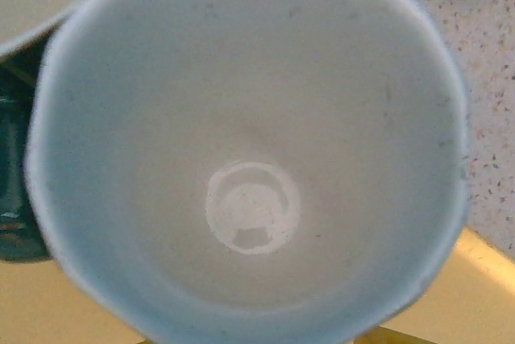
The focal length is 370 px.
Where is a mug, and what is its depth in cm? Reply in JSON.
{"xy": [256, 113], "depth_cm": 10.5}
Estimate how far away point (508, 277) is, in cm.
17.5
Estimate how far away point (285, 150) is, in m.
0.11
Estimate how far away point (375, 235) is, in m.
0.08
